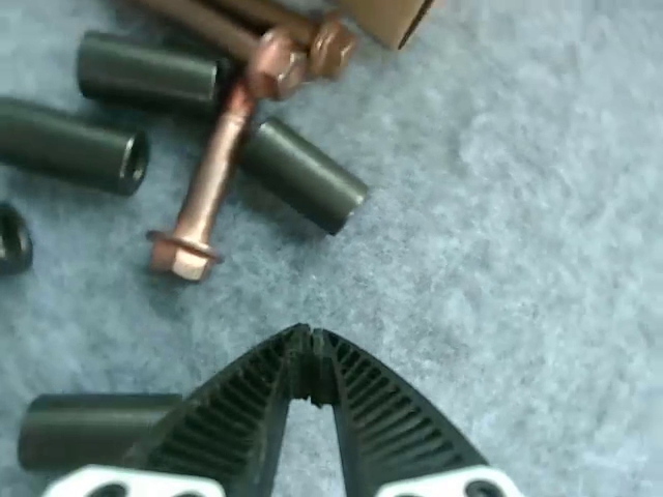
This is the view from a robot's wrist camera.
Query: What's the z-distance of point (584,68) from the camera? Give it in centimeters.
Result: Approximately 16.7 centimeters.
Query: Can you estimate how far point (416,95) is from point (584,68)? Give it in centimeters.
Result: 6.5 centimeters or so.
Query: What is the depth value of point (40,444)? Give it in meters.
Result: It's about 0.110 meters away.
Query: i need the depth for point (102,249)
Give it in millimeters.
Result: 130 millimeters from the camera.
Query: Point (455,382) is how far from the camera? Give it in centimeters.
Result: Approximately 14.7 centimeters.
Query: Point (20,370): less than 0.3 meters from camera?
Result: yes
